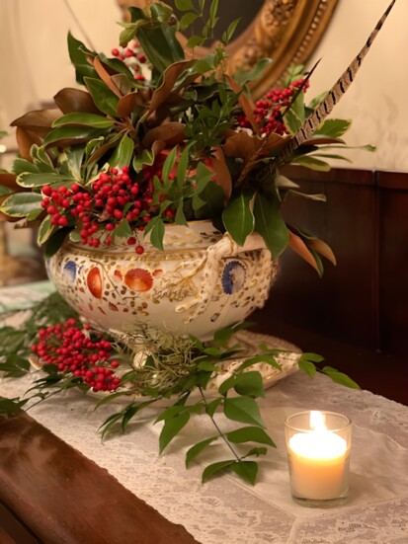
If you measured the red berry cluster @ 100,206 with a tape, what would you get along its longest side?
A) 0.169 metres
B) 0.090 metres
B
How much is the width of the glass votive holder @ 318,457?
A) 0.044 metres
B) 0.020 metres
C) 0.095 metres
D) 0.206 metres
A
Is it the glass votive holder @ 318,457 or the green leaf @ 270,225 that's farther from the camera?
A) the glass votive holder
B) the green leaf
B
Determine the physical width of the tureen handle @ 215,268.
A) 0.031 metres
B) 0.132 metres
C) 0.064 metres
C
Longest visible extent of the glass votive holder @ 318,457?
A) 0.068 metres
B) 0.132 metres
A
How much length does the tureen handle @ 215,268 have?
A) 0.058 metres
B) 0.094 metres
B
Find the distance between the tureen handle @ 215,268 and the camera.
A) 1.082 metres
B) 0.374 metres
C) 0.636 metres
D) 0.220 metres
A
